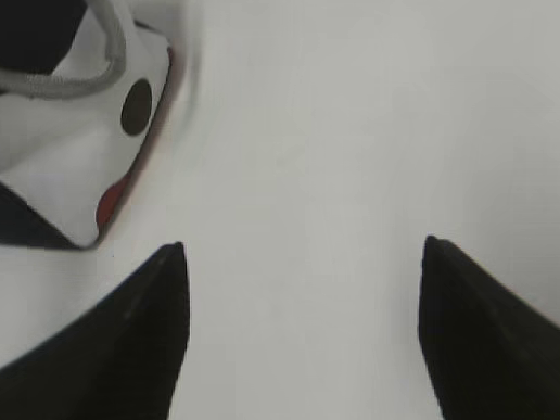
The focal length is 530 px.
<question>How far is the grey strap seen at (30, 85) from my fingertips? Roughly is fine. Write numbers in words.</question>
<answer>twenty-nine centimetres</answer>
